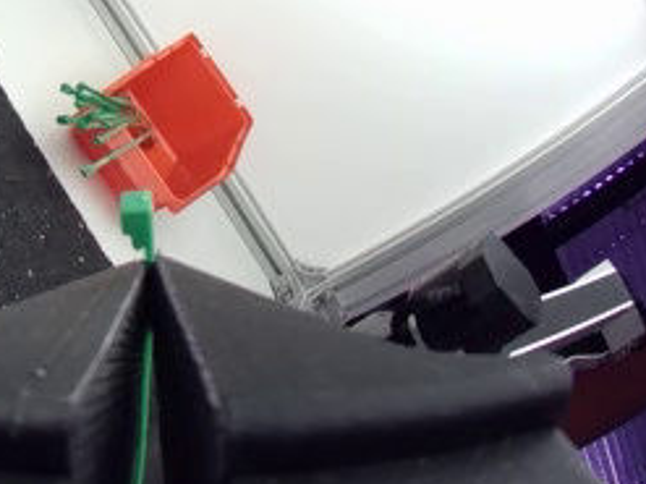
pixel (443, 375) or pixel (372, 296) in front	Pixel (443, 375)
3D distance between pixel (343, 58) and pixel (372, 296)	14.0 inches
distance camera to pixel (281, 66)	32.8 inches
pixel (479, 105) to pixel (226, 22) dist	15.6 inches
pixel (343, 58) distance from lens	32.5 inches
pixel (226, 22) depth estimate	32.0 inches
